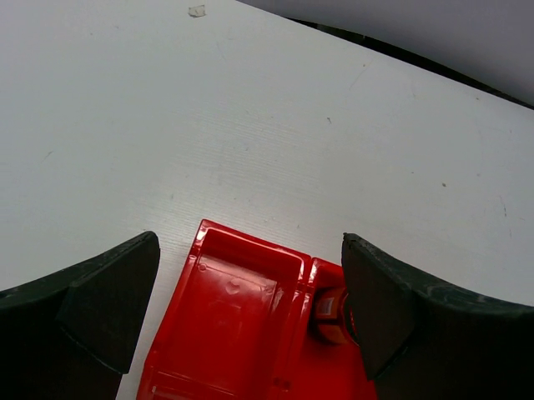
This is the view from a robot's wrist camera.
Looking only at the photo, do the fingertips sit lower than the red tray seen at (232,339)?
no
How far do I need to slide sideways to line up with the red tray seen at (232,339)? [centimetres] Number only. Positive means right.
-2.7
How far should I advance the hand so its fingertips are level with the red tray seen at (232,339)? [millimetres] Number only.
32
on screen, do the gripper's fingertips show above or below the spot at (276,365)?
above
